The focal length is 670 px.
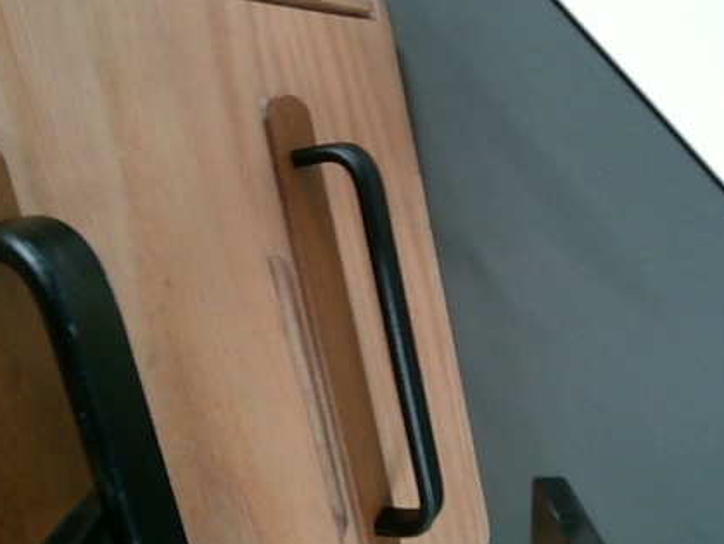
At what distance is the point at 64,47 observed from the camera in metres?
0.174

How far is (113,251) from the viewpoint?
18.1 centimetres

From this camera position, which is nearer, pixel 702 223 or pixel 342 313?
pixel 342 313

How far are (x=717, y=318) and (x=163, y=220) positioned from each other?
275 mm

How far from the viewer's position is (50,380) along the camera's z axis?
0.159 meters

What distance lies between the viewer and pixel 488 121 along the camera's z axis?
1.168 ft

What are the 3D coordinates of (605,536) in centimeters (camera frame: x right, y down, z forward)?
(14.3, 15.5, 38.9)

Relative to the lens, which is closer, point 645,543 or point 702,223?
point 702,223

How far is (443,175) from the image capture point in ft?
1.235

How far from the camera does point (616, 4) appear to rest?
1.021 ft

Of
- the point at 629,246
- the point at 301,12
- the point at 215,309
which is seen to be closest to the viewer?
the point at 215,309

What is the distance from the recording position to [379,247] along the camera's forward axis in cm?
26.9

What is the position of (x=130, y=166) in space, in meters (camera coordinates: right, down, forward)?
(-0.066, -0.030, 0.190)

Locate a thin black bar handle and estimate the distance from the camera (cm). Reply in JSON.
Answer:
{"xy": [94, 346], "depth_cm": 12.8}

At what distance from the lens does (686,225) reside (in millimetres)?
325

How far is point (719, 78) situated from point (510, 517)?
277 mm

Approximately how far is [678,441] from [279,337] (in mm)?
238

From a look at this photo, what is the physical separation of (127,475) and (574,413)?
301 millimetres
